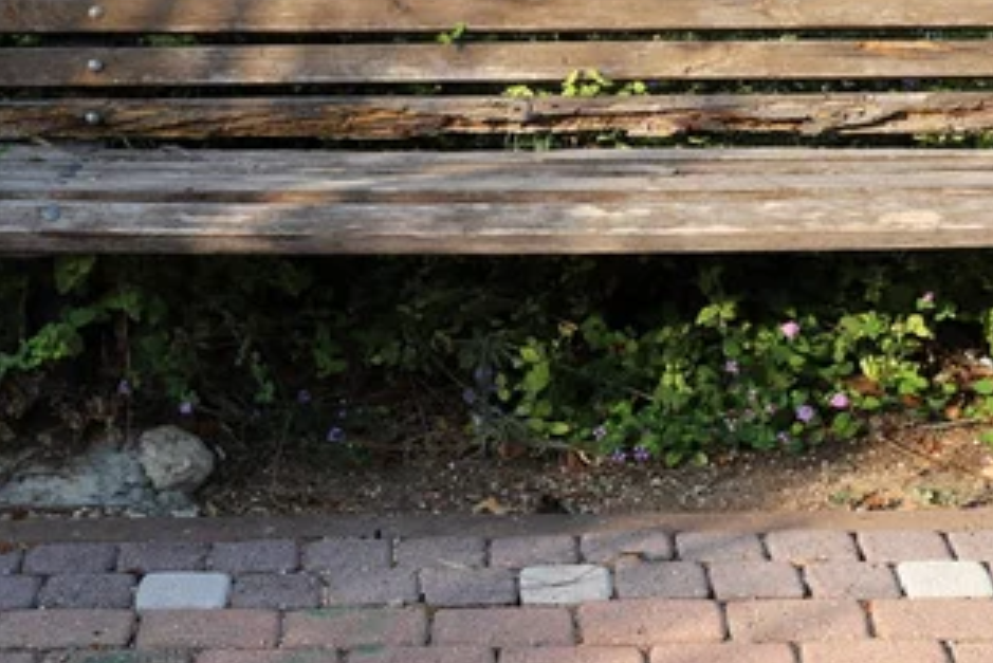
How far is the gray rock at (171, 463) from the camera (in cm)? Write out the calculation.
Edge pixels: (137, 459), (216, 459)
Real span: about 14.1 cm
Span in pixels = 216 - 137 = 79 px
Focal length: about 2330 px
Distance = focal length * real span / span in pixels = 2330 * 14.1 / 79 = 415.9 cm
